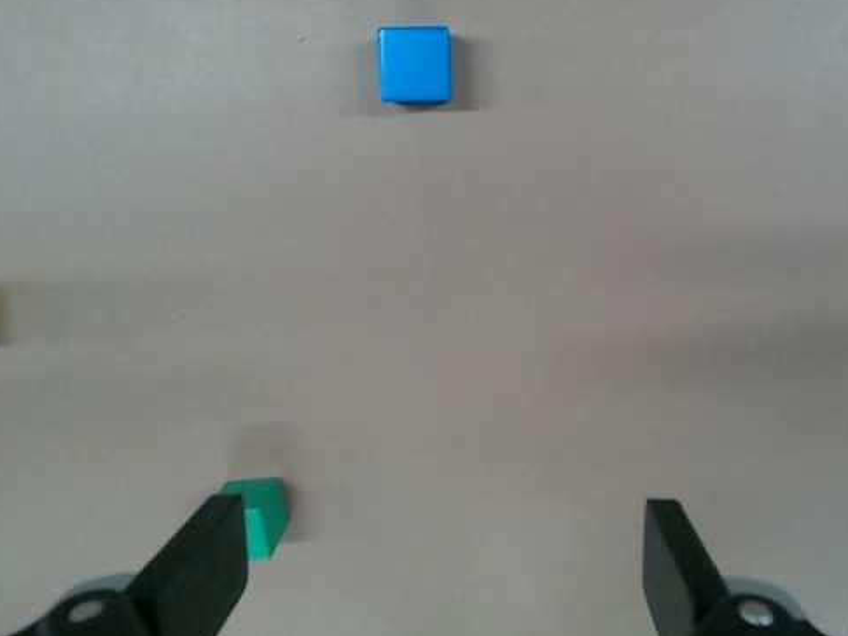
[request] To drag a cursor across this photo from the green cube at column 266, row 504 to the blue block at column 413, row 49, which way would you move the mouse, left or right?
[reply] Right.
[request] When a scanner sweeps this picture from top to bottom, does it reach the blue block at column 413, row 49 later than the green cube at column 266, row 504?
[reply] No.
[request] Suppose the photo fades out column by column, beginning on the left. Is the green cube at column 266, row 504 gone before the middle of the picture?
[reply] Yes.
